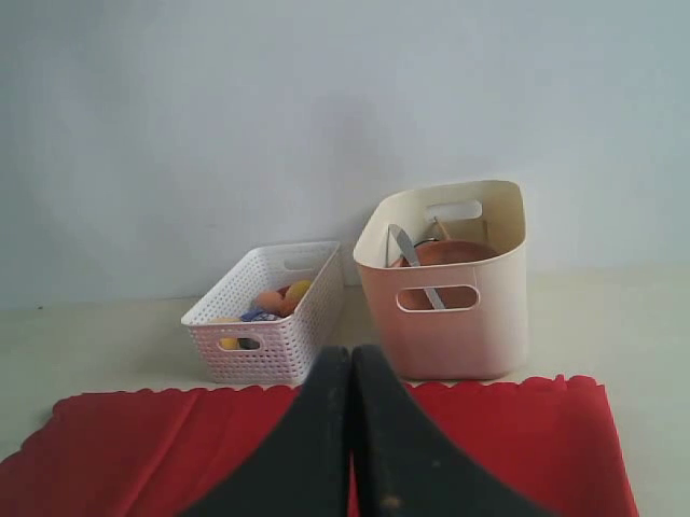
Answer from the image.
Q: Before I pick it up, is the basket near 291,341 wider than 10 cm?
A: Yes.
